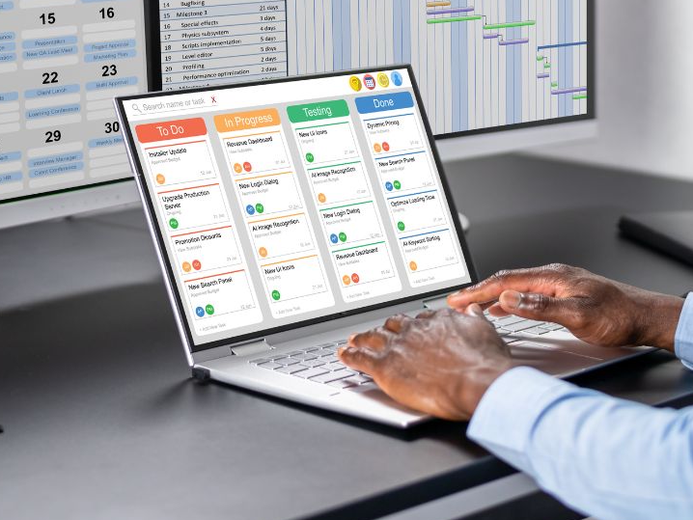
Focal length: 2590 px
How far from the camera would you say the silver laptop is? About 2.27 m from the camera.
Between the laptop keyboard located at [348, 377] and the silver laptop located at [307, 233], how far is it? approx 0.17 m
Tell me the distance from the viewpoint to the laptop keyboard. About 2.16 m from the camera.
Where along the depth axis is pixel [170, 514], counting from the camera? Depth: 1.92 m.
